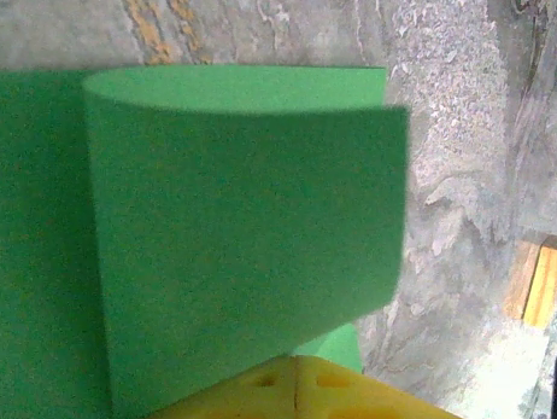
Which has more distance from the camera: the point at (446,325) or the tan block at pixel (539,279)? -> The tan block at pixel (539,279).
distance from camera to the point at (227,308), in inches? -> 2.8 inches.
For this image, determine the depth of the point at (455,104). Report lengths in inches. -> 5.2 inches.
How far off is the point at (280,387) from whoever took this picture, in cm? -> 7.7 centimetres.
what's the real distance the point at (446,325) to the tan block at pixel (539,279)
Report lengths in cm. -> 17.8 centimetres.
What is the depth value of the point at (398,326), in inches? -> 5.6 inches.
